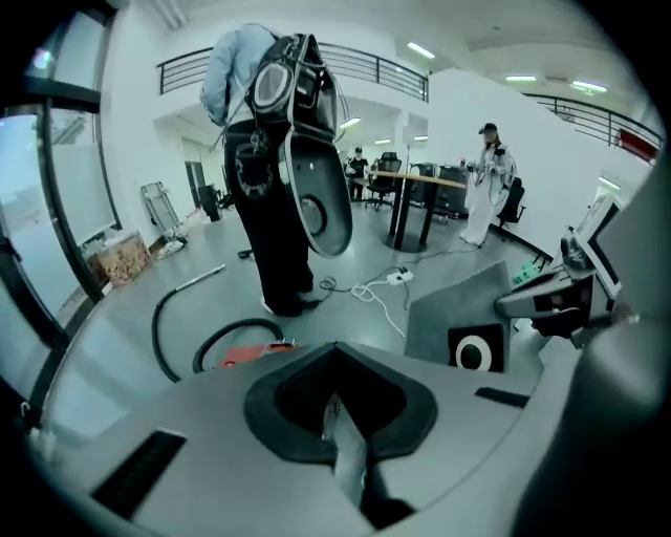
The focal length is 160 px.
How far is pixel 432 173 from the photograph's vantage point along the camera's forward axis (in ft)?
9.056

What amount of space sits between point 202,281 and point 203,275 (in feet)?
0.313

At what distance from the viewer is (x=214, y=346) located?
28.13 inches

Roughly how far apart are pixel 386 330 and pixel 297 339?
19.17 inches

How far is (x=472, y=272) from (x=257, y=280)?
6.345 feet

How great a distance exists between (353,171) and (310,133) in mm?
3505

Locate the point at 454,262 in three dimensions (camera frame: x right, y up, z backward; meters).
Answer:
(1.221, 0.036, -1.360)

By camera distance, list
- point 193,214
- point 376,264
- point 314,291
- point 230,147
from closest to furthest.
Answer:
1. point 230,147
2. point 314,291
3. point 376,264
4. point 193,214

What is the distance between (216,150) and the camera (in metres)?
3.884

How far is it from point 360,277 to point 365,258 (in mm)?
290

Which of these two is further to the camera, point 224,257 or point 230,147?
point 224,257

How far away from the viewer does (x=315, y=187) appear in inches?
23.42

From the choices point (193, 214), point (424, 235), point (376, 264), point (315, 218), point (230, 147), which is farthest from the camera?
point (193, 214)

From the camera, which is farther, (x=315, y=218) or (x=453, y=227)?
(x=453, y=227)

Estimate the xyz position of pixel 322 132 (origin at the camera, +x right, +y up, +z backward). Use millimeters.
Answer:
(-37, 497, -487)

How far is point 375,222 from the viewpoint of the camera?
2.287 metres

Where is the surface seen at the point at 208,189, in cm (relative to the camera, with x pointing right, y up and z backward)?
(-318.8, 198.2, -322.7)

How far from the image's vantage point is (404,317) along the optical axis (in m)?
0.887

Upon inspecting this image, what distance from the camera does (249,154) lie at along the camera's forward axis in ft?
1.370

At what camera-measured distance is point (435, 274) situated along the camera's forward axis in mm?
1217

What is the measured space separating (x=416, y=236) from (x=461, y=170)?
79.84 inches

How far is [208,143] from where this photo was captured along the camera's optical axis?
345.9 centimetres

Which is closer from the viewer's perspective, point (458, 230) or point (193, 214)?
point (458, 230)
